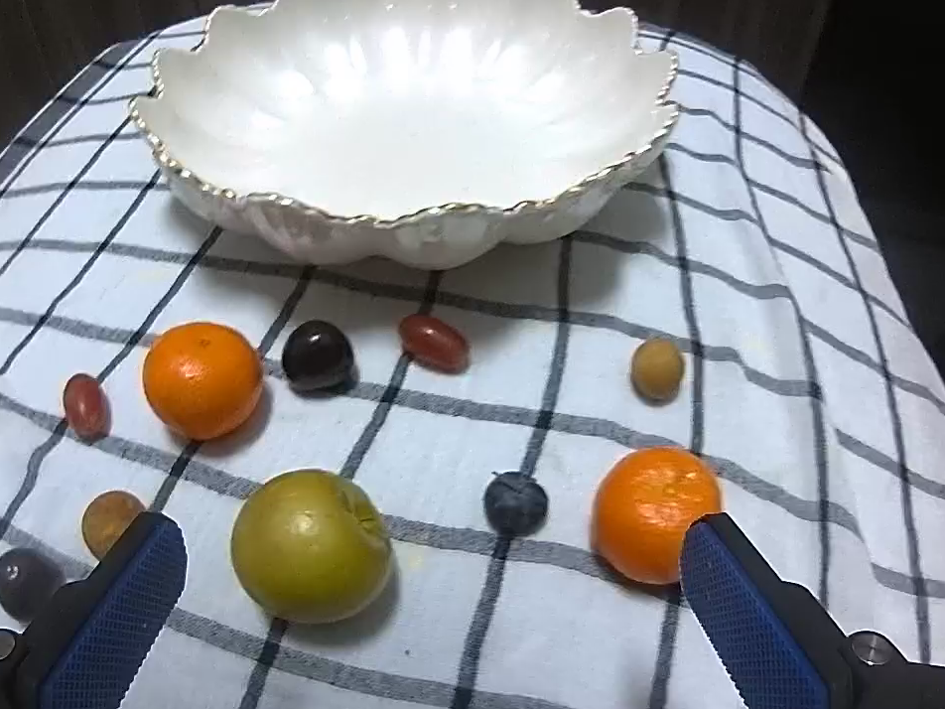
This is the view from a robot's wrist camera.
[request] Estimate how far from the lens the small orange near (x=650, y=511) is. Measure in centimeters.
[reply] That's 16.9 centimeters.
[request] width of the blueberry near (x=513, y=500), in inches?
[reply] Looks like 0.9 inches.
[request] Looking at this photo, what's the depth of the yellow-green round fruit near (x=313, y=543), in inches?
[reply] 6.0 inches, roughly.
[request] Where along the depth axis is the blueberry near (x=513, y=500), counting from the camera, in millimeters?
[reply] Close to 193 millimeters.
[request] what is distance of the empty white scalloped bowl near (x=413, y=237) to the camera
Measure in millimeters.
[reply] Somewhere near 214 millimeters.
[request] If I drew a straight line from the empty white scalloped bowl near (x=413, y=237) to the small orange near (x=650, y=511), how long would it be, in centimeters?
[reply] Best guess: 12.1 centimeters.
